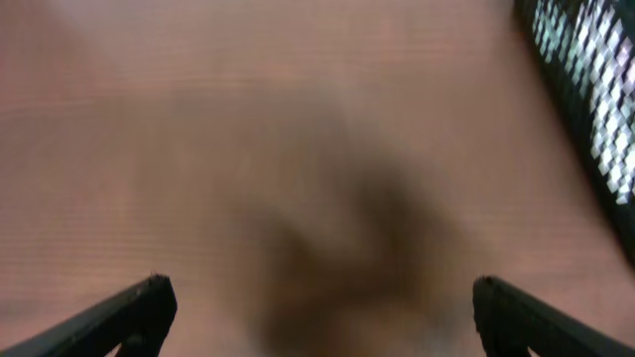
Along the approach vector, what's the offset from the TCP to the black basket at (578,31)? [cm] 15.9 centimetres
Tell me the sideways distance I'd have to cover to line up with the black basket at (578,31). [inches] 6.7 inches right
